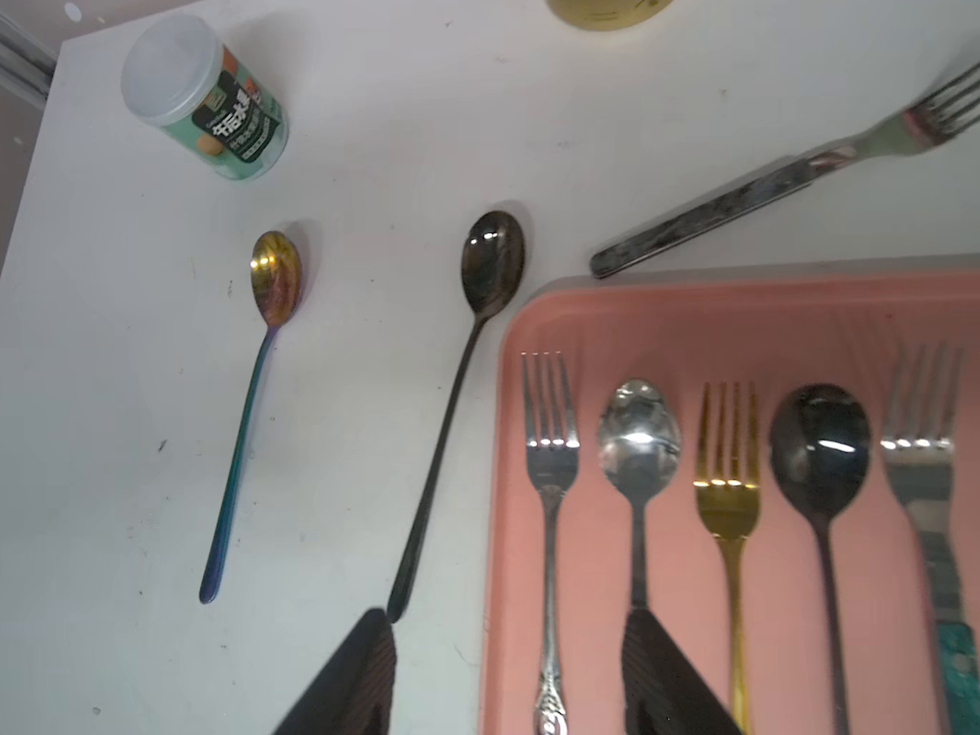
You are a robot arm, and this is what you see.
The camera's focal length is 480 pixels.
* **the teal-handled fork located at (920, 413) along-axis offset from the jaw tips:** 117 mm
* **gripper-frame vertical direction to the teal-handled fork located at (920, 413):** down
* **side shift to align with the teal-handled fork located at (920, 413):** 180 mm to the right
